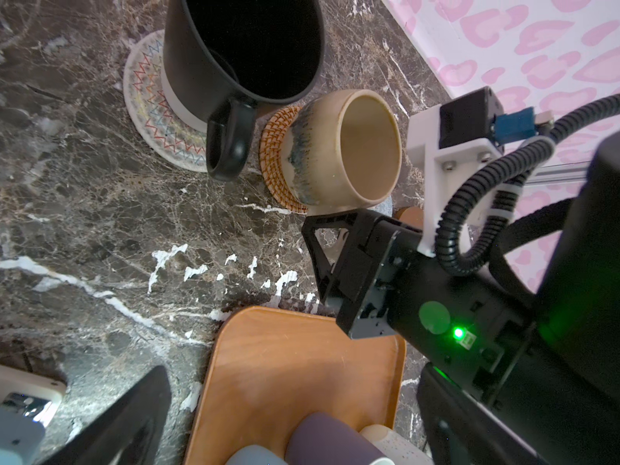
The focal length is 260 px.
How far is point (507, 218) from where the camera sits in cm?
14.4

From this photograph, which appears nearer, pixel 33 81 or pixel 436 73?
pixel 33 81

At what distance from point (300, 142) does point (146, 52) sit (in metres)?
0.131

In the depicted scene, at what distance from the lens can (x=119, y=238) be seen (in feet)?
0.604

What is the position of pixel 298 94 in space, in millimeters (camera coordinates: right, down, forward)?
(-8, -75, 152)

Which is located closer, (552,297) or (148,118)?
(552,297)

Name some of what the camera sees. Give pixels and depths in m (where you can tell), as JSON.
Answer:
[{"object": "tan rattan coaster", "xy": [275, 161], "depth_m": 0.258}, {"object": "black cup", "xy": [243, 52]}, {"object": "white woven coaster", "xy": [154, 116], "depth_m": 0.192}, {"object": "cream-yellow cup", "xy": [348, 148]}]

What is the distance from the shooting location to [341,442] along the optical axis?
0.263 metres

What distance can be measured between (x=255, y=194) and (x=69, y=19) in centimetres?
17.2

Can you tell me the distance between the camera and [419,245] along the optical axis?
15.3cm

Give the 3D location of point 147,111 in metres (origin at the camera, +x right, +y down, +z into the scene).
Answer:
(-0.124, -0.085, 0.188)

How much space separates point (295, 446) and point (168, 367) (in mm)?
165

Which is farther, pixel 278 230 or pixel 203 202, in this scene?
pixel 278 230

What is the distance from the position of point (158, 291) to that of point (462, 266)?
0.211 metres

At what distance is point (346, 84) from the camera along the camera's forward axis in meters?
0.333

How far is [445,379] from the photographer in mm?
86

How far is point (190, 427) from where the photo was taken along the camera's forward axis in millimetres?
221

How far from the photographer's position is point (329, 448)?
0.854 feet
